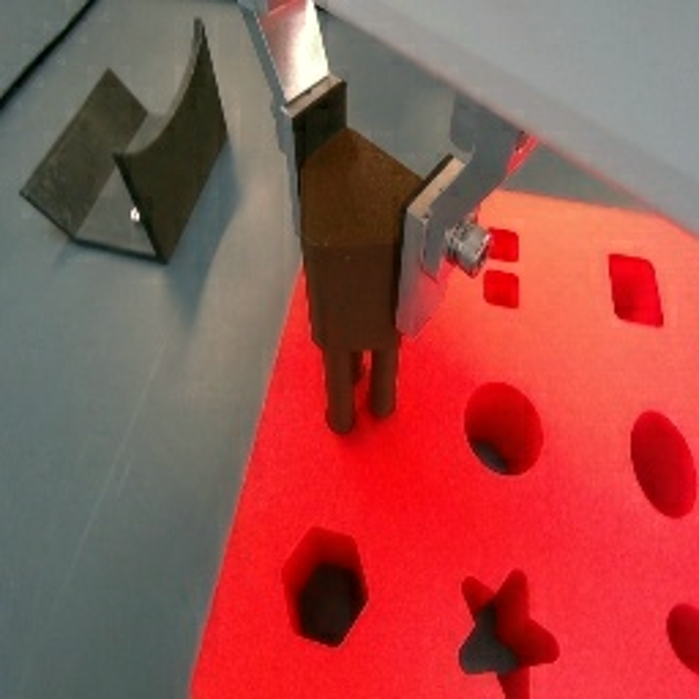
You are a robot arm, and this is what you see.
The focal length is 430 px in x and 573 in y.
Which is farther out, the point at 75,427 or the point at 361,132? Of the two, the point at 75,427 and the point at 361,132, the farther is the point at 361,132.
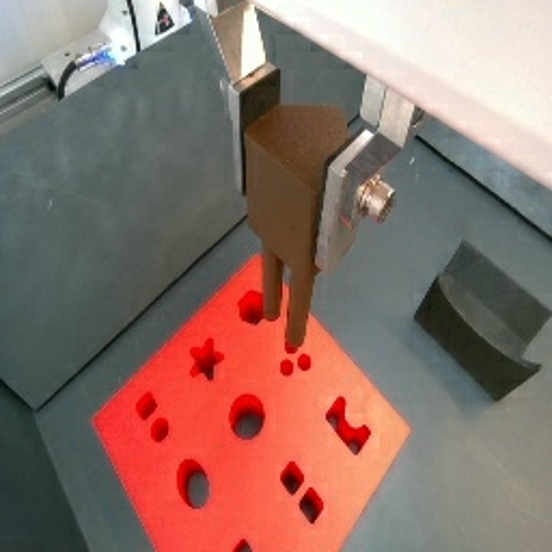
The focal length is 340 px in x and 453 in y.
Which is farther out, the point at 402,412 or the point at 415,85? Of the two, the point at 402,412 and the point at 415,85, the farther is the point at 402,412.
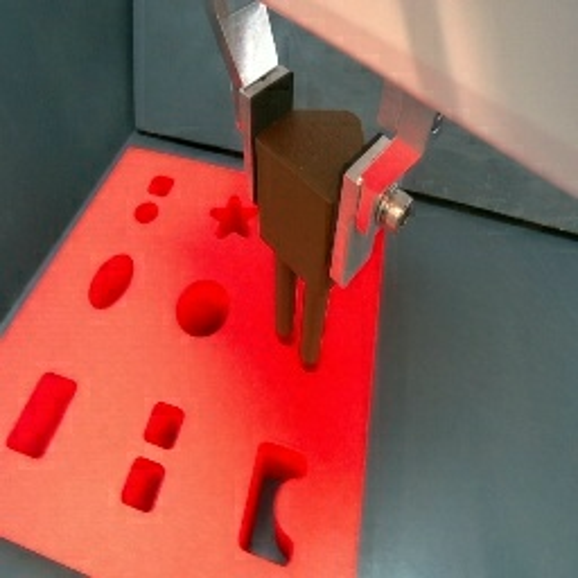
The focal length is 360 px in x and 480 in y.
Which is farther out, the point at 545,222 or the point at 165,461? Of the two, the point at 545,222 and the point at 165,461, the farther is the point at 545,222.
